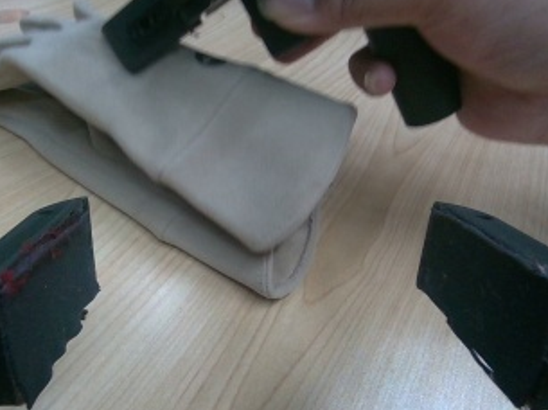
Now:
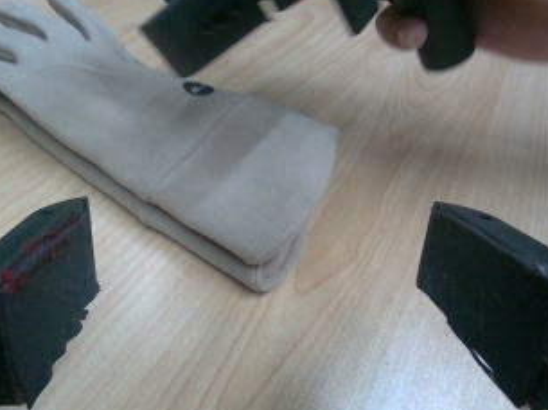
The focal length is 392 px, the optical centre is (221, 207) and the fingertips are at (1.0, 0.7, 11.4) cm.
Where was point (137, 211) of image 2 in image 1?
[153, 227]
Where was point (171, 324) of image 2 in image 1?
[185, 334]
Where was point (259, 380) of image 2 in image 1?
[269, 386]
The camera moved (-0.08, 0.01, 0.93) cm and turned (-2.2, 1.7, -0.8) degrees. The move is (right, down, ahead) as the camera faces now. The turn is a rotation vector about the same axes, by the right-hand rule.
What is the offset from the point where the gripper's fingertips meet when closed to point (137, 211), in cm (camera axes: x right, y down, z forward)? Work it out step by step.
In image 1: (153, 227)
Lens distortion: small
Corrected for the turn = (153, 227) rotated by (2.2, -1.7, 0.8) degrees = (141, 211)
Parallax in x = 141 − 137 = 4 px, too small to triangulate
Depth ≈ 17.3 cm
Right of the camera = (x − centre x) × depth / focal length = (137 − 221) × 17.3 / 392 = -3.7 cm
Down from the camera = (y − centre y) × depth / focal length = (211 − 207) × 17.3 / 392 = 0.2 cm
From the fingertips = (right, down, depth) − fingertips = (-3.7, 0.2, 17.3) − (1.0, 0.7, 11.4) = (-4.7, -0.5, 5.9) cm
If I closed now, would that point be between the fingertips? no
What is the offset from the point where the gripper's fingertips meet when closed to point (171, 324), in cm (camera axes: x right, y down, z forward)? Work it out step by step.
In image 1: (185, 334)
Lens distortion: small
Corrected for the turn = (185, 334) rotated by (2.2, -1.7, 0.8) degrees = (172, 317)
Parallax in y = 317 − 324 = -7 px, too small to triangulate
Depth ≈ 14.1 cm
Right of the camera = (x − centre x) × depth / focal length = (171 − 221) × 14.1 / 392 = -1.8 cm
Down from the camera = (y − centre y) × depth / focal length = (324 − 207) × 14.1 / 392 = 4.2 cm
From the fingertips = (right, down, depth) − fingertips = (-1.8, 4.2, 14.1) − (1.0, 0.7, 11.4) = (-2.8, 3.5, 2.7) cm
If I closed now, would that point be between the fingertips? no
